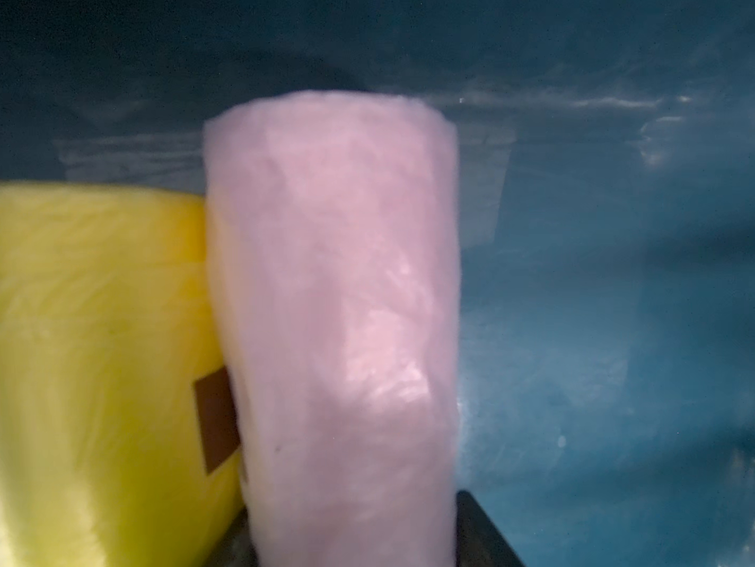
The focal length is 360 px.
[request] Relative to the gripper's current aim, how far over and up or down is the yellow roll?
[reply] Aligning the claw with the yellow roll in the gripper's frame takes 4.2 cm to the left and 6.7 cm up.
